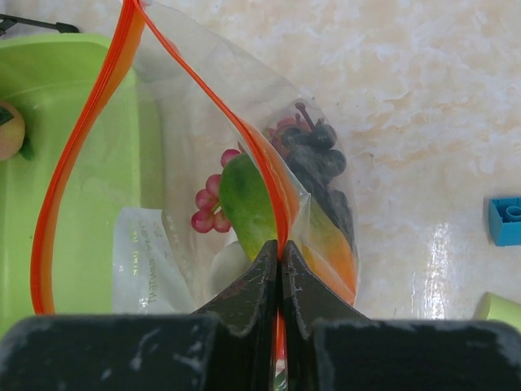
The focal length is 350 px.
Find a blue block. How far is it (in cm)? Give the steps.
Pixel: (516, 221)
Opposite edges: (513, 197), (517, 244)
Span in the image = sqrt((517 - 513)^2 + (244 - 197)^2) = 47 px
Physical span ≈ 4.2 cm
Depth = focal length * physical span / span in the image = 350 * 4.2 / 47 = 31.3 cm
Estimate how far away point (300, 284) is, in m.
0.096
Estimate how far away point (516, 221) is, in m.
0.287
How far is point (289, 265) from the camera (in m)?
0.114
